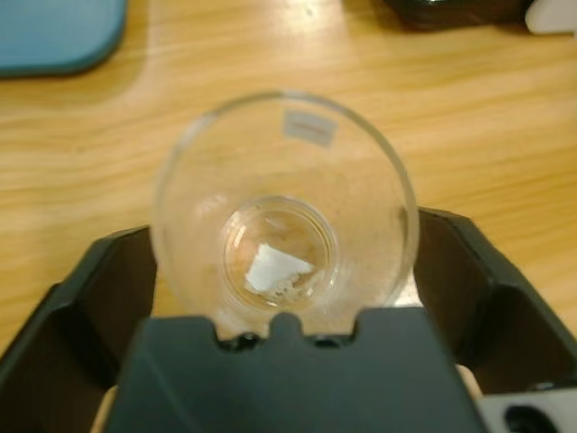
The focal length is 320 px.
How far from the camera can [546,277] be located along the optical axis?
174 mm

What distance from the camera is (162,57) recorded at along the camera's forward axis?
189 millimetres

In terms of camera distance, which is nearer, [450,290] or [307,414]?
[307,414]

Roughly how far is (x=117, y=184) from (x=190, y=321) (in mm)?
139

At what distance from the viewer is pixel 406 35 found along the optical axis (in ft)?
0.684

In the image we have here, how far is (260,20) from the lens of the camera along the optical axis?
7.95 inches

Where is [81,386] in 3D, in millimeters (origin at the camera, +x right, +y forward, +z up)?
(-49, 70, -40)

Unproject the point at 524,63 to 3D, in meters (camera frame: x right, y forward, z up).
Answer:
(0.147, 0.211, 0.095)

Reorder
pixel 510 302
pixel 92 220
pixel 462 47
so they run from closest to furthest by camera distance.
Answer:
1. pixel 510 302
2. pixel 92 220
3. pixel 462 47

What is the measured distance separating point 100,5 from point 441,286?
23.1 centimetres

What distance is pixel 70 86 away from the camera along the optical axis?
179 millimetres

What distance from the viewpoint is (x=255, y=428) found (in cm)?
3.8

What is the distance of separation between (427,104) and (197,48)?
5.41 inches

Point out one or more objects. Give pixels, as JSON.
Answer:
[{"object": "clear glass cup", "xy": [286, 212]}]

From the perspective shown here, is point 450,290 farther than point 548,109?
No

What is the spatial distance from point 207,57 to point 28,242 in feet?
0.455

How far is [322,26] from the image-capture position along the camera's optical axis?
0.672 feet

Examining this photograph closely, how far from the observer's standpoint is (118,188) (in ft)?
0.545
